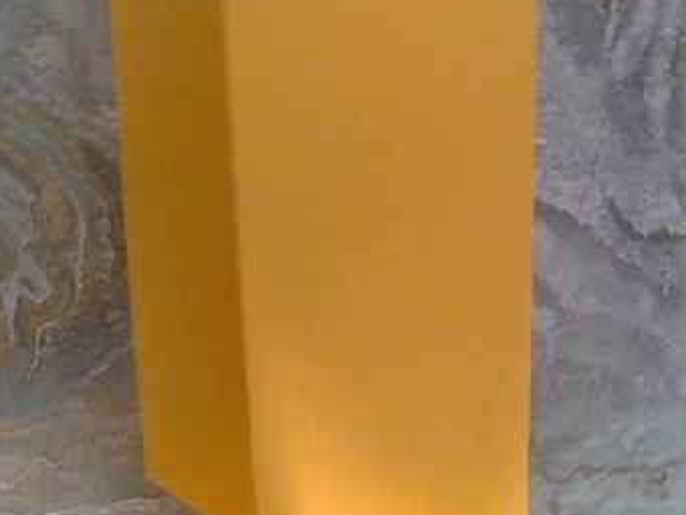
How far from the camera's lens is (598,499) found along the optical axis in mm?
234

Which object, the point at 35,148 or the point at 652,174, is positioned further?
the point at 652,174

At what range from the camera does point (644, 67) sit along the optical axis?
220 millimetres

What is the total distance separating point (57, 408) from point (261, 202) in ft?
0.257

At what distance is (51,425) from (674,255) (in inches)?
7.27

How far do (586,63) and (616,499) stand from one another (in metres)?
0.132

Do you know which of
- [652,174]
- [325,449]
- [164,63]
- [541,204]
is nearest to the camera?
[325,449]

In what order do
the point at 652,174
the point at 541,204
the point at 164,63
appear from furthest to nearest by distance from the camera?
1. the point at 652,174
2. the point at 541,204
3. the point at 164,63

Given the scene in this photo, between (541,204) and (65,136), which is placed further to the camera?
(541,204)

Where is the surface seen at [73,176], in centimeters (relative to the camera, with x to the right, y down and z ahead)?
(-4.7, -1.4, 14.0)

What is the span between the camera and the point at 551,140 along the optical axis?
0.203 metres

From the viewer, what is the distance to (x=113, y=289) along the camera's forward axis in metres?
0.146

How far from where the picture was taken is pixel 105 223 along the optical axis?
5.67 inches

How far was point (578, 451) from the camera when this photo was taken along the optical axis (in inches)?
8.89

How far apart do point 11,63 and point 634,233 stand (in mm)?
169

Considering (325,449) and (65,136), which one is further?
(65,136)

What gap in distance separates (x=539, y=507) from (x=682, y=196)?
103 millimetres

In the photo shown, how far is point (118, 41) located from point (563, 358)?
0.466 feet

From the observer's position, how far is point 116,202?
0.475ft

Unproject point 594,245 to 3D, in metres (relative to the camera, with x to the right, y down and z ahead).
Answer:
(0.070, -0.003, 0.217)

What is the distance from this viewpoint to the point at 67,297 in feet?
0.466

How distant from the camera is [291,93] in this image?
0.087 meters

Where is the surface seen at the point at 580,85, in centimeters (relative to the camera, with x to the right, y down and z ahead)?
(6.2, -4.5, 20.7)
